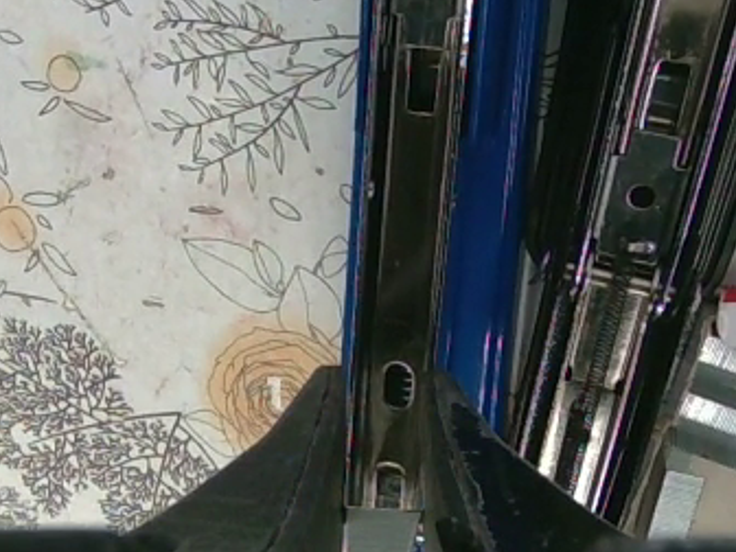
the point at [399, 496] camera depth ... 14.8 cm
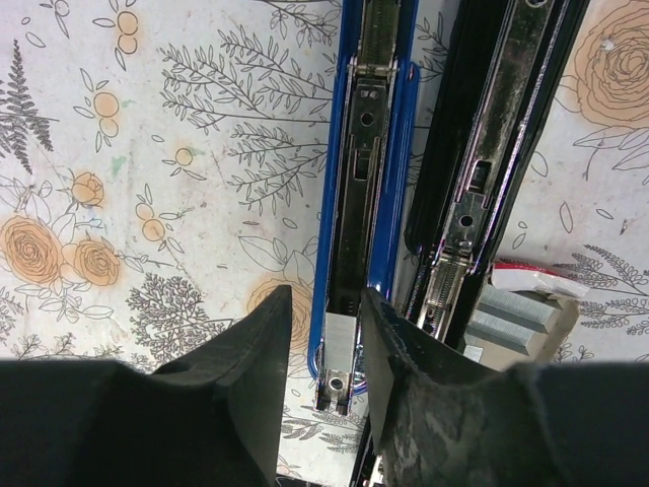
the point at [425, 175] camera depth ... 13.8 cm
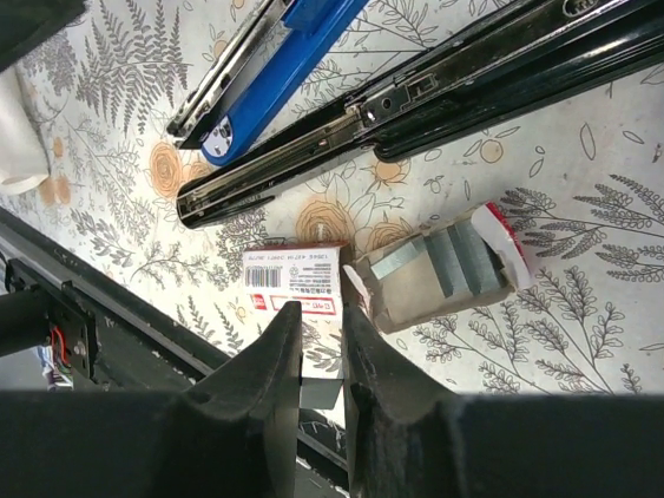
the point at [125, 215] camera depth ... 37.3 cm
